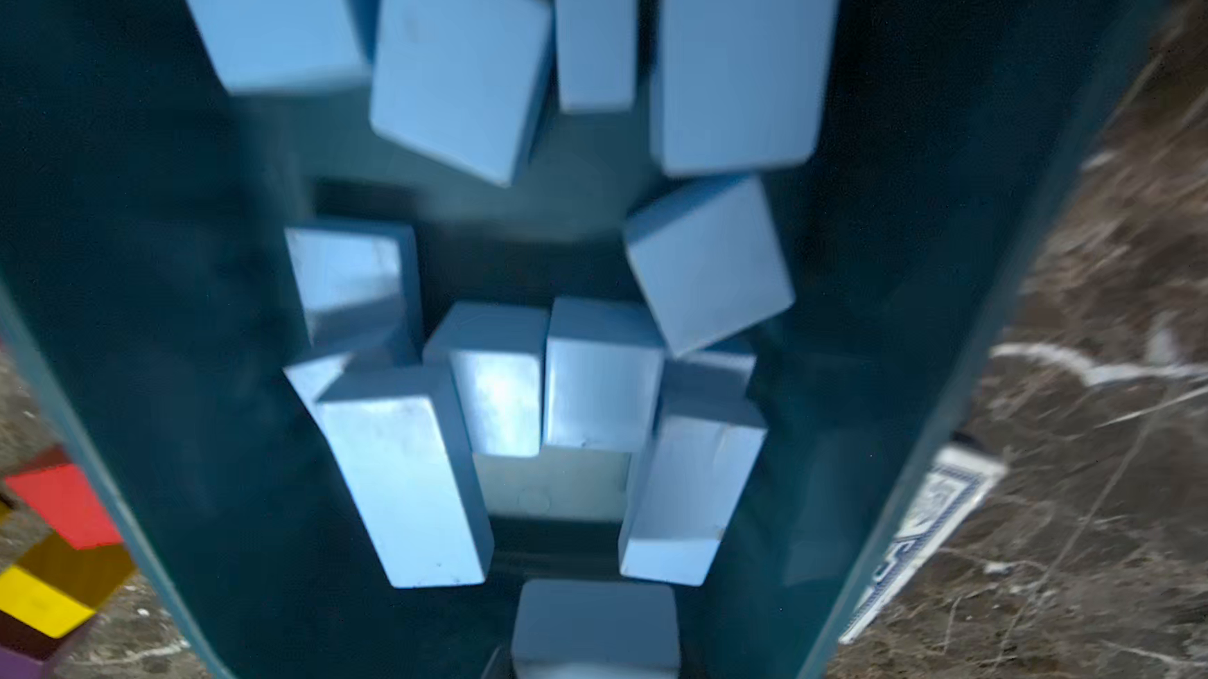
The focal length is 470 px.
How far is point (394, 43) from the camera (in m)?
0.086
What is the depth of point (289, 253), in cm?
13.4
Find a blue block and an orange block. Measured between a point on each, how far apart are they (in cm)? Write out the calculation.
Blue block: at (462, 68), depth ≈ 8.8 cm
Orange block: at (50, 484), depth ≈ 14.7 cm
Difference across the image ≈ 16.8 cm
Depth difference = 14.7 - 8.8 = 5.9 cm
Straight-line distance = √(difference across the image² + depth difference²) = √(16.8² + 5.9²) = 17.8 cm
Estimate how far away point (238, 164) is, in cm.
11.7
